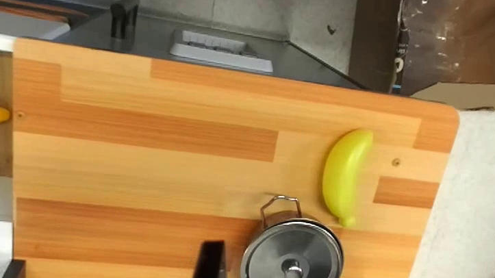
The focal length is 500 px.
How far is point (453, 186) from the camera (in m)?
1.18
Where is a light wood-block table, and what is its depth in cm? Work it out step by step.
Pixel: (142, 181)
Endpoints: (12, 167), (424, 230)
Size in the image = √((424 - 12)² + (230 - 167)²) = 417 px
True size ≈ 40.1 cm
Depth = focal length · true size / size in the image = 500 · 40.1 / 417 = 48.1 cm
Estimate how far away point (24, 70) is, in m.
0.41
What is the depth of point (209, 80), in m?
0.43
